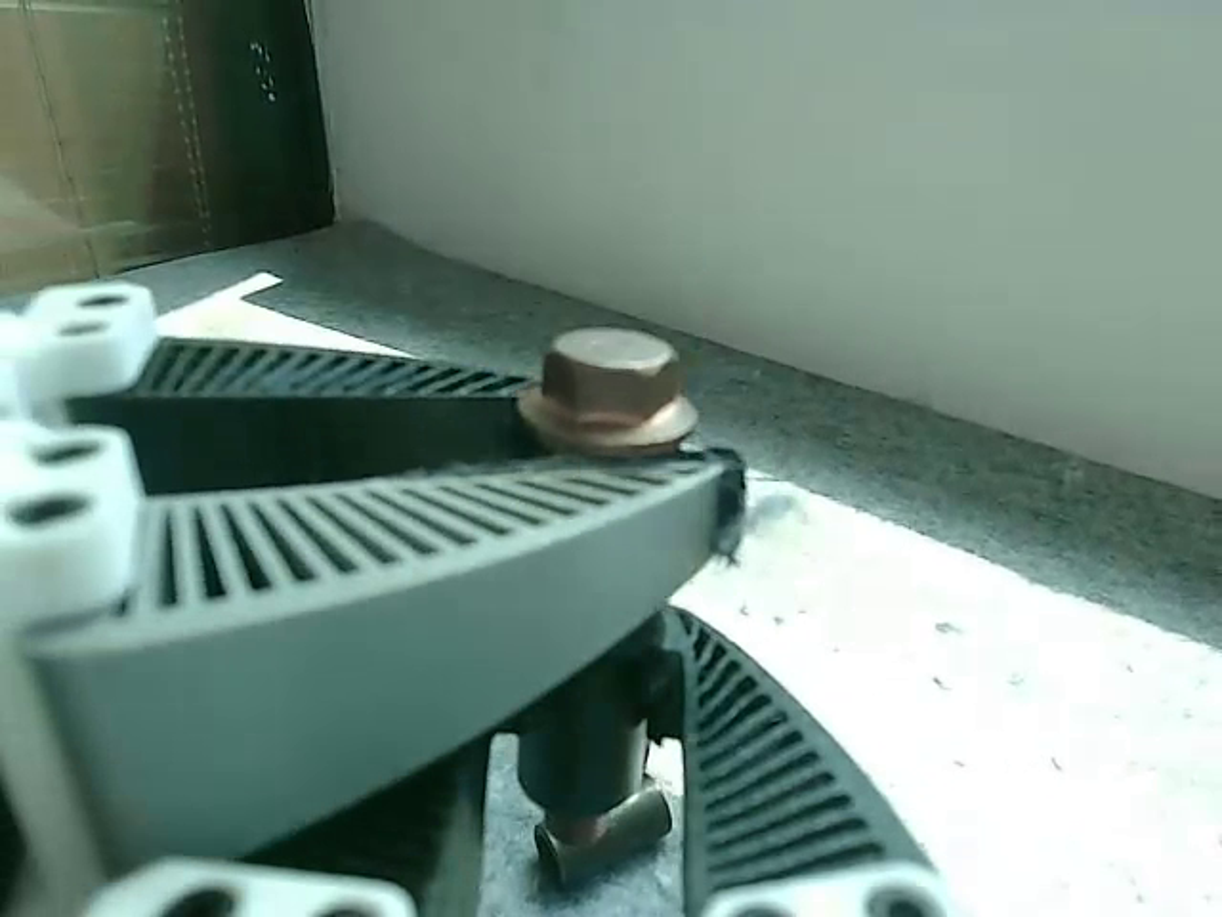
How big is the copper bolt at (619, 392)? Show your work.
Physical size ~ 2.0 cm
Edges: (526, 392), (680, 392)
Size in the image = 680 - 526 = 154 px
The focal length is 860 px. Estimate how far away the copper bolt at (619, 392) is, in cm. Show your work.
Distance from the camera = focal length * physical size / size in the image = 860 * 2.0 / 154 = 11.2 cm
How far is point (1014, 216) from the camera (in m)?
0.422
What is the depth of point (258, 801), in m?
0.071
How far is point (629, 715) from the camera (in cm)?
11.5
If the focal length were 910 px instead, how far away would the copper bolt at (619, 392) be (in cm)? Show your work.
Distance from the camera = focal length * physical size / size in the image = 910 * 2.0 / 154 = 11.8 cm
